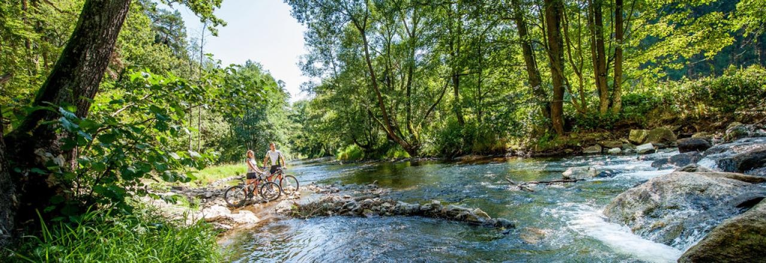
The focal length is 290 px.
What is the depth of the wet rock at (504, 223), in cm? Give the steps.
Opposite edges: (493, 221), (516, 225)
Actual size ≈ 36.7 cm
Size in pixels = √((516 − 493)² + (225 − 221)²) = 23 px
Distance = focal length × actual size / size in pixels = 290 × 36.7 / 23 = 462.7 cm
